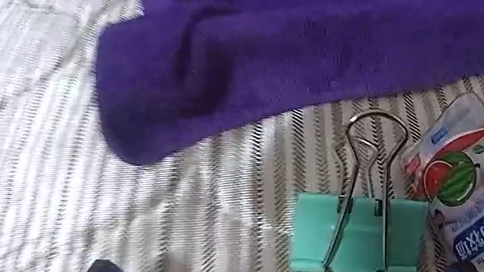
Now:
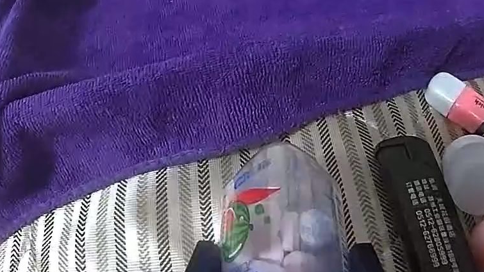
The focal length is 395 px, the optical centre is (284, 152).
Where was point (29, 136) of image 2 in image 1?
[220, 54]
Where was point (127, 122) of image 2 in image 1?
[318, 53]
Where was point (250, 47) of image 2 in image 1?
[432, 4]
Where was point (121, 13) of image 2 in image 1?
out of view
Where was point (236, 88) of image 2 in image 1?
[417, 37]
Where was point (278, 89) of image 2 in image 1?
[446, 44]
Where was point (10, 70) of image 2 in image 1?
out of view
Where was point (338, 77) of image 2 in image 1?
out of view
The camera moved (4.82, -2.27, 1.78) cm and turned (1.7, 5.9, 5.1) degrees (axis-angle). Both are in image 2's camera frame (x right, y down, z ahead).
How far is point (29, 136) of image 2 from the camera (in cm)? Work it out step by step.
Same point in image 1: (220, 54)
Lens distortion: too large to triangulate
Estimated depth ≈ 11.5 cm
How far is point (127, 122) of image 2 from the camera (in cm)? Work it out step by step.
Same point in image 1: (318, 53)
Lens distortion: too large to triangulate
Estimated depth ≈ 12.7 cm
